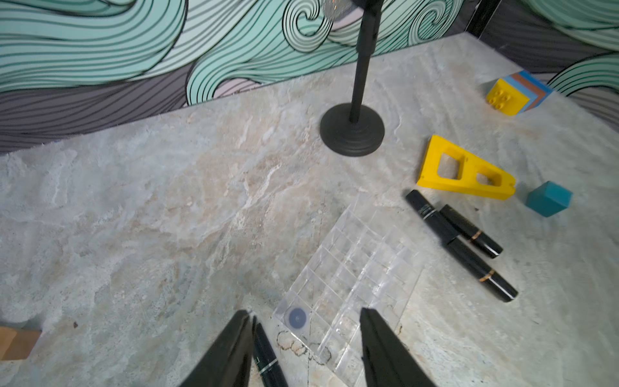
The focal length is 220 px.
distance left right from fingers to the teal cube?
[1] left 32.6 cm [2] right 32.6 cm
[2]
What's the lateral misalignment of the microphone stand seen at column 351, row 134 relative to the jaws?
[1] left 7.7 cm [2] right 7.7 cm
[2]
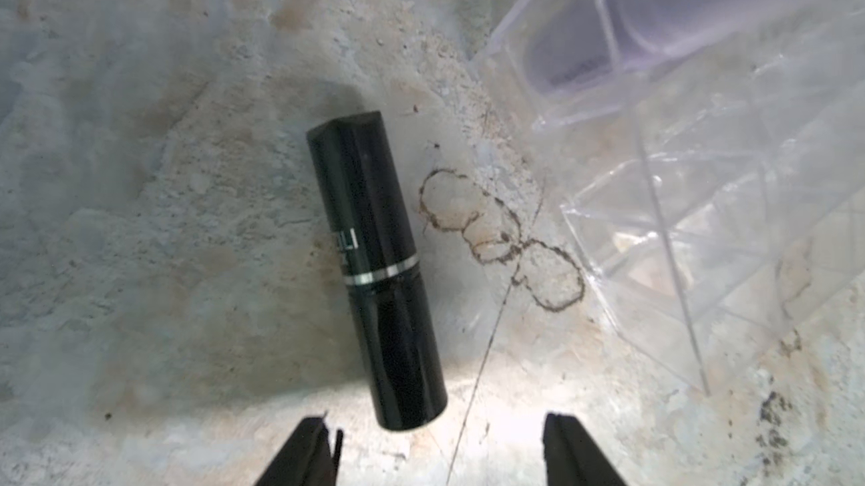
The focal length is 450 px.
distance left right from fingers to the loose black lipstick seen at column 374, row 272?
Left 1.6 cm
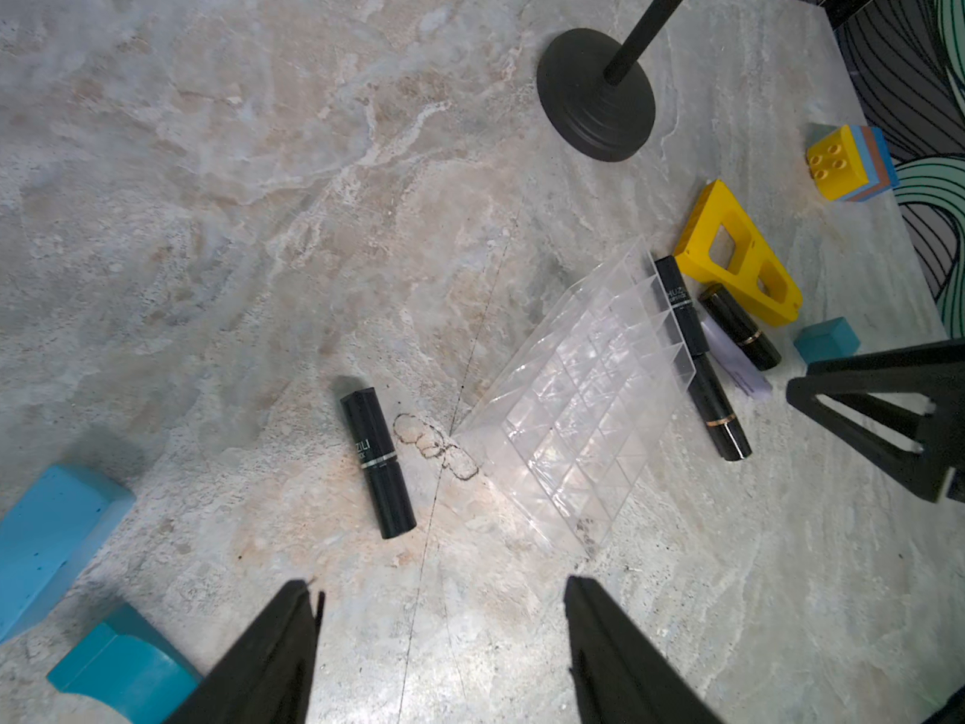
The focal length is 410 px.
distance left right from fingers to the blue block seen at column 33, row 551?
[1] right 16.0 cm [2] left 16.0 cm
[2]
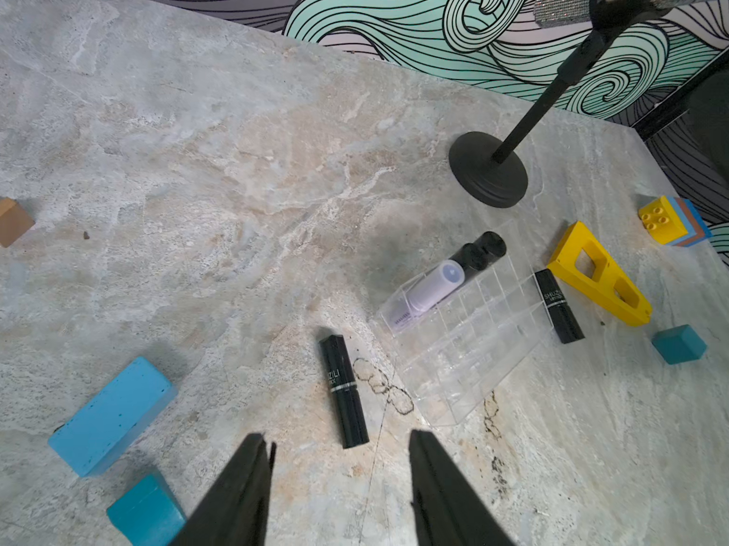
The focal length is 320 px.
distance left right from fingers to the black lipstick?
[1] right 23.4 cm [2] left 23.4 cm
[1]
